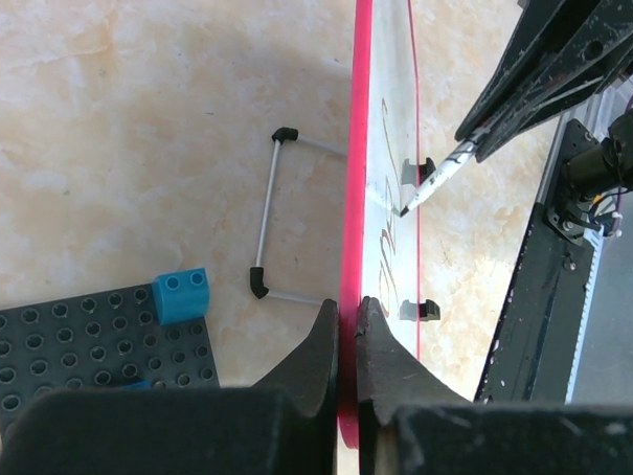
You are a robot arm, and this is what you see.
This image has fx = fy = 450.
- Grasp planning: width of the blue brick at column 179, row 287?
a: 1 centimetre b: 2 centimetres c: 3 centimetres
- c
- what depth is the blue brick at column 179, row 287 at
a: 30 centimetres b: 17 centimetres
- a
